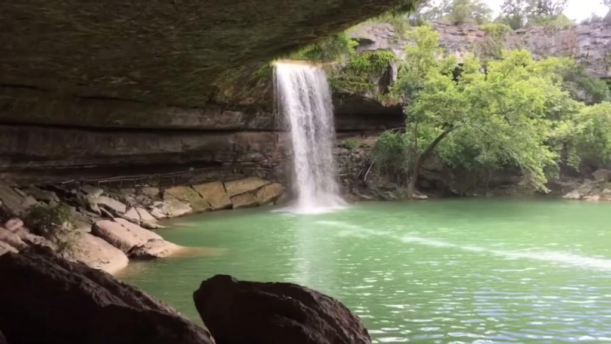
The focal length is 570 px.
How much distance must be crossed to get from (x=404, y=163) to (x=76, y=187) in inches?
492

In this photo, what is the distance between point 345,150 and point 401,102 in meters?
3.11

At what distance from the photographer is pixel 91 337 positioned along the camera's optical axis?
12.5 ft

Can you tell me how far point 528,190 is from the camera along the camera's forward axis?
23.8 metres

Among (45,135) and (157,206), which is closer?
(45,135)

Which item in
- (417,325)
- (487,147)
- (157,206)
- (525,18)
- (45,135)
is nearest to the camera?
(417,325)

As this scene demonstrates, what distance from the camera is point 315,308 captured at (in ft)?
12.8

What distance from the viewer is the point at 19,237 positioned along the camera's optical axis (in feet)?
31.9

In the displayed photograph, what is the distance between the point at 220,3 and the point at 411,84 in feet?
54.8

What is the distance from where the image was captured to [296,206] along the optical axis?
20.6m

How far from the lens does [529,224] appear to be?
14586 mm

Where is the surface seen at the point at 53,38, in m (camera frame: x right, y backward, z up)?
(-3.49, -7.84, 1.85)

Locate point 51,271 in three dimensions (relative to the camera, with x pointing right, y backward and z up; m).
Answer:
(-1.94, -4.33, -0.76)

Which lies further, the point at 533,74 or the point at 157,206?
the point at 533,74

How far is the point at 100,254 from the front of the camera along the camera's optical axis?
9.71 m

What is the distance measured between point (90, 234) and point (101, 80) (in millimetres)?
3176

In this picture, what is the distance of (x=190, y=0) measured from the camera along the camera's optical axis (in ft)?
20.5

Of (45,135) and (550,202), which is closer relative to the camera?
(45,135)

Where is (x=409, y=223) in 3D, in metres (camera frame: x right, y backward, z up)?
(2.78, -15.20, -1.37)

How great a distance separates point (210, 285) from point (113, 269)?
5.44 metres

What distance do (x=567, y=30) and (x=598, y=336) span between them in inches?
1016

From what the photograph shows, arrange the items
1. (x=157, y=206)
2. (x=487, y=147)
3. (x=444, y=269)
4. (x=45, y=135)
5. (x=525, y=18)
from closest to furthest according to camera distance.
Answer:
(x=444, y=269) → (x=45, y=135) → (x=157, y=206) → (x=487, y=147) → (x=525, y=18)

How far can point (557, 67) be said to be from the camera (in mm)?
24438
